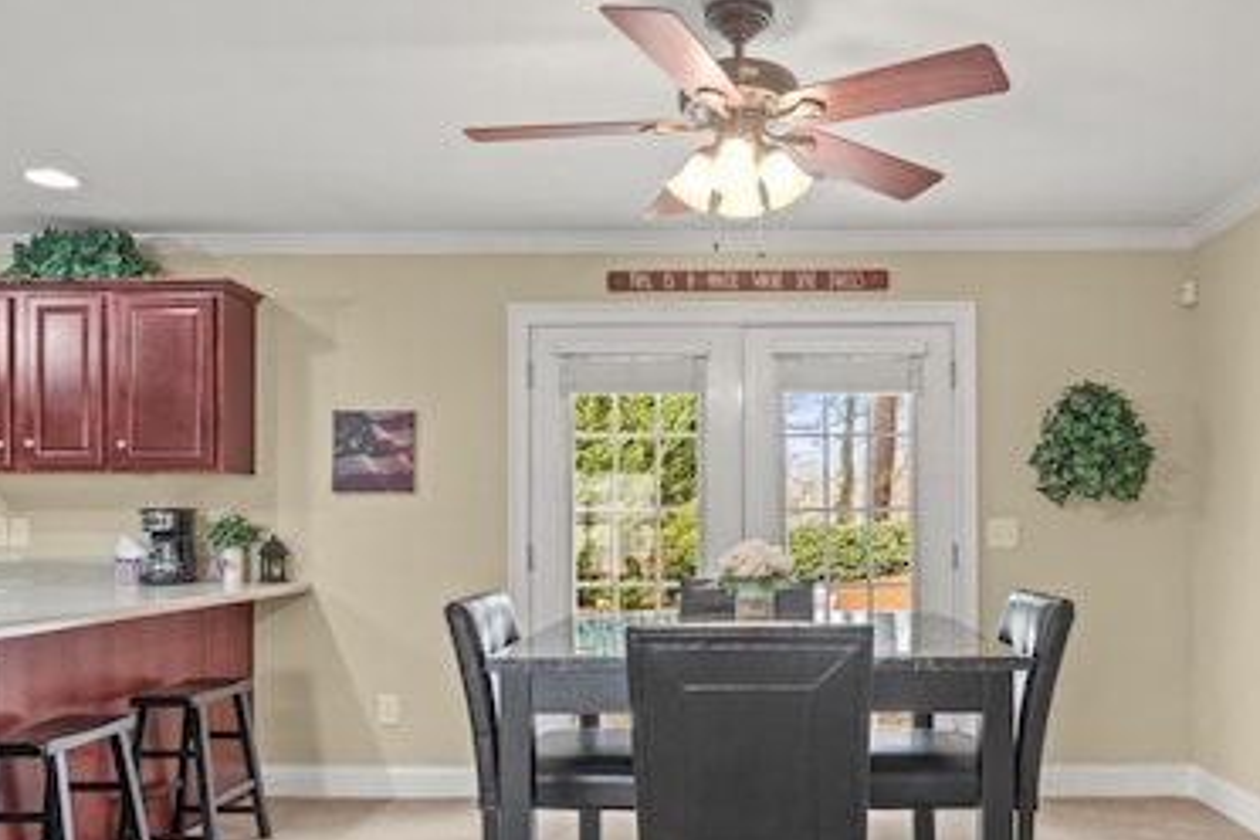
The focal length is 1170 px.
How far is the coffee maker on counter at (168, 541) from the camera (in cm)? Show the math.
Endpoints: (168, 507), (168, 585)
Actual size ≈ 33.1 cm
Size in pixels = 585 - 507 = 78 px
Depth = focal length * actual size / size in pixels = 1170 * 33.1 / 78 = 496.5 cm
